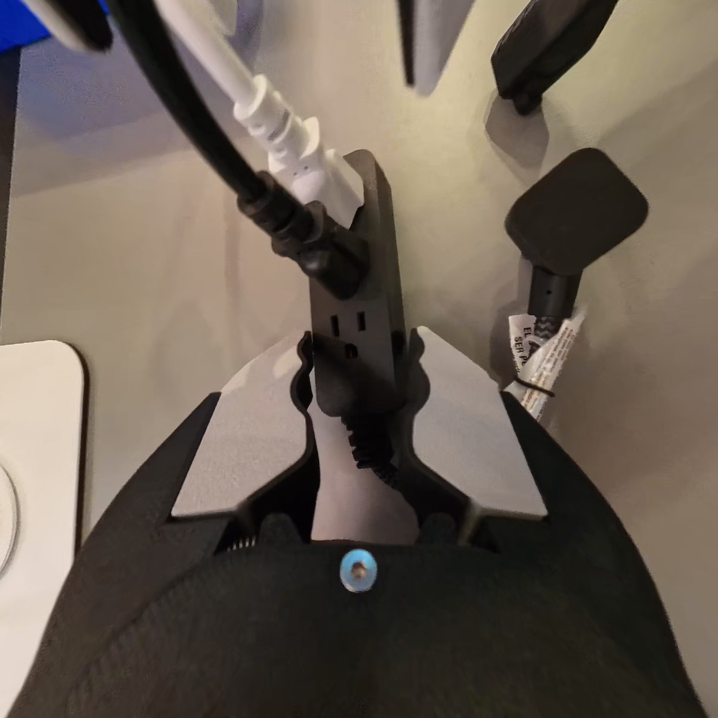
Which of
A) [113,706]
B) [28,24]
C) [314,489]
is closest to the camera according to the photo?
[113,706]

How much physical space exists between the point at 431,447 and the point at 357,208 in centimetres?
10.4

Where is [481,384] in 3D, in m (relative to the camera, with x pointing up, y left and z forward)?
(-0.007, -0.037, 0.093)

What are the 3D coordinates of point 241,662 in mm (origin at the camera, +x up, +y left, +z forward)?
(-40, 15, 41)

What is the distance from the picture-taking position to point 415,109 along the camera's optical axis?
164mm

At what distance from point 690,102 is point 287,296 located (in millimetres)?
206

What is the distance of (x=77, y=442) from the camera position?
0.190 m

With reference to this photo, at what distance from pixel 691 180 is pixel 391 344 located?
15.0cm

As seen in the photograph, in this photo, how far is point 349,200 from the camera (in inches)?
4.78

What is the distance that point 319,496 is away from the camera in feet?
0.515

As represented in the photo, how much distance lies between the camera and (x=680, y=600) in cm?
12.0

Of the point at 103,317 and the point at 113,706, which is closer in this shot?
the point at 113,706

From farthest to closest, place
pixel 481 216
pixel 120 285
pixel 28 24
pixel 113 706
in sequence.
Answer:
pixel 28 24 > pixel 120 285 > pixel 481 216 > pixel 113 706

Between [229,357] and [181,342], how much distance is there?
0.035 meters

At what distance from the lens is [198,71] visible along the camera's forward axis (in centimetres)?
20.1

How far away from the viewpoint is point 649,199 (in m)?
0.135

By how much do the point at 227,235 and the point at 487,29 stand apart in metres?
0.178

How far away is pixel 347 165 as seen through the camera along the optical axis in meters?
0.121

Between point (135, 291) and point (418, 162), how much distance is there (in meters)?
0.187

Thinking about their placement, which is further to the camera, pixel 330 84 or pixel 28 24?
pixel 28 24

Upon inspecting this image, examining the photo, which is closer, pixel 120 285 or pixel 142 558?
pixel 142 558

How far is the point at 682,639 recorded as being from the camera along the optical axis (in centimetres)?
11.8

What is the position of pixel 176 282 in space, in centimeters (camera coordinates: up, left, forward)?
(4.8, 11.2, 19.0)
